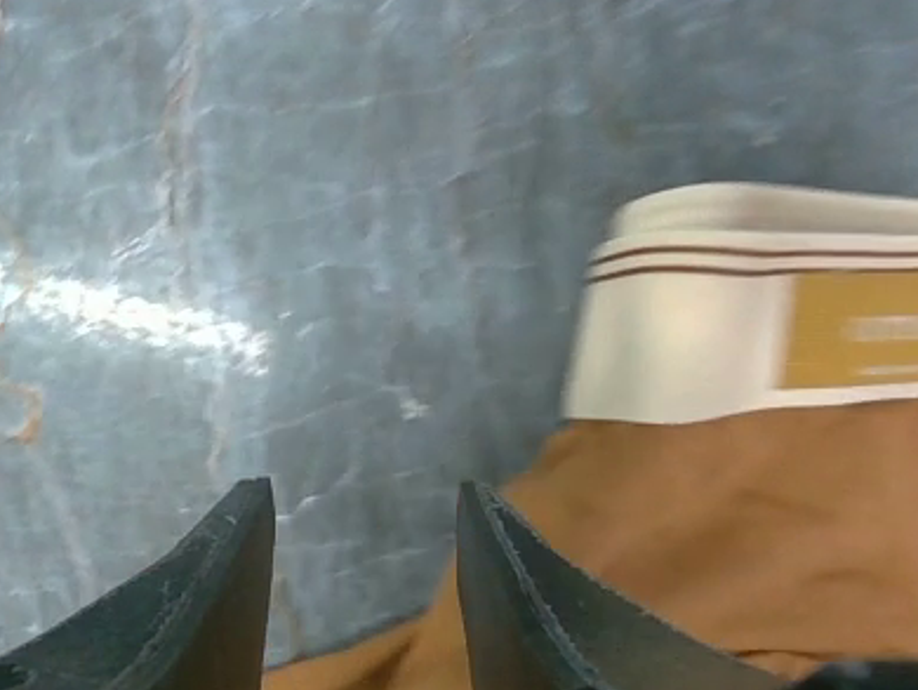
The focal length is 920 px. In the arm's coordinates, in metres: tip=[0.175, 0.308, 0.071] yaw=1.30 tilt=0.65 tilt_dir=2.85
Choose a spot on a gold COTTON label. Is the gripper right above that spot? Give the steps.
Gold COTTON label: pixel (865, 326)
Spot straight below the gripper: (363, 414)
Error right in the picture ≈ 0.102 m
Error up in the picture ≈ 0.022 m
Picture right, in the arm's axes = (cos(yaw), sin(yaw)) = (cos(1.30), sin(1.30)) = (0.267, 0.964)
Picture up, in the arm's axes = (-sin(yaw), cos(yaw)) = (-0.964, 0.267)
Move = error right * picture right + error up * picture up = 0.102 * (0.267, 0.964) + 0.022 * (-0.964, 0.267) = (0.006, 0.104) m
New position = tip + move = (0.175, 0.308) + (0.006, 0.104) = (0.181, 0.412) m
Length of the move = sqrt(0.006^2 + 0.104^2) = 0.104 m
Lined up (within 0.02 m)? 0.104 >= 0.02, so no
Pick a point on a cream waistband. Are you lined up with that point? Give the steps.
Cream waistband: pixel (740, 297)
Spot straight below the gripper: (363, 414)
Error right in the picture ≈ 0.073 m
Error up in the picture ≈ 0.030 m
Picture right, in the arm's axes = (cos(yaw), sin(yaw)) = (cos(1.30), sin(1.30)) = (0.267, 0.964)
Picture up, in the arm's axes = (-sin(yaw), cos(yaw)) = (-0.964, 0.267)
Move = error right * picture right + error up * picture up = 0.073 * (0.267, 0.964) + 0.030 * (-0.964, 0.267) = (-0.009, 0.078) m
New position = tip + move = (0.175, 0.308) + (-0.009, 0.078) = (0.166, 0.386) m
Length of the move = sqrt((-0.009)^2 + 0.078^2) = 0.079 m
Lined up (within 0.02 m)? 0.079 >= 0.02, so no
